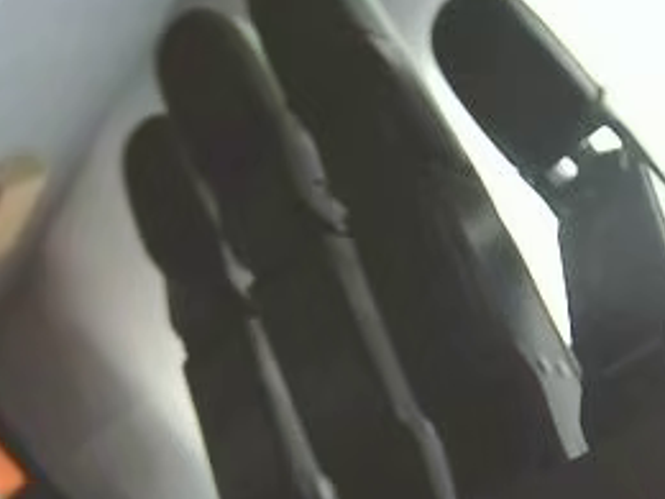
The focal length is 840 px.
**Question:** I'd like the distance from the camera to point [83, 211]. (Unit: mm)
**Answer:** Somewhere near 548 millimetres.

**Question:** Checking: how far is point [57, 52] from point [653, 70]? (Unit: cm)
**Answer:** Somewhere around 28.5 centimetres.

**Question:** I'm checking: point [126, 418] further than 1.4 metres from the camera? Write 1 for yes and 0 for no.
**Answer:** 0

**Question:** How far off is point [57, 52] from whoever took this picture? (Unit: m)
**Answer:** I'd say 0.404 metres.

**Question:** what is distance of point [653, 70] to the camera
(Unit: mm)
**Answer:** Point [653, 70] sits about 437 millimetres away.

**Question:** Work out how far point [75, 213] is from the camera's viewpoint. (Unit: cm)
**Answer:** Depth: 55.1 centimetres.

